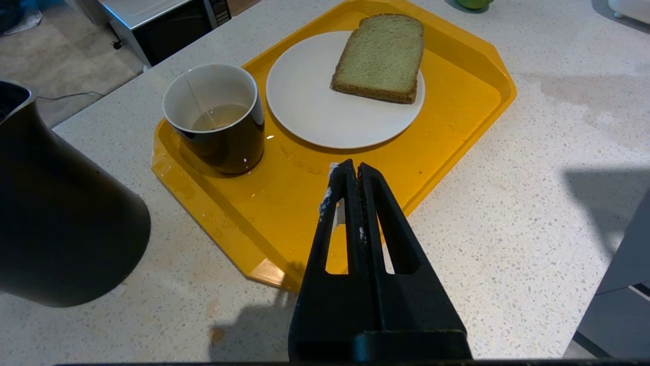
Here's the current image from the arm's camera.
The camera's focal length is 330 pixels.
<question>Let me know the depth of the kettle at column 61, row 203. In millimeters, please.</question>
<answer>245 mm</answer>
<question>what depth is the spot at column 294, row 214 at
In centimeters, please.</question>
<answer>35.5 cm</answer>
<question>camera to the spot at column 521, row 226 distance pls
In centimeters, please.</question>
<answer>34.7 cm</answer>
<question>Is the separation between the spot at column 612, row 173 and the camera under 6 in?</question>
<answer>nope</answer>
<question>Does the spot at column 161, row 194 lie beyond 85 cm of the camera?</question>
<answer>nope</answer>
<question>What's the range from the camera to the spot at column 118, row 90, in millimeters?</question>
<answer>451 mm</answer>
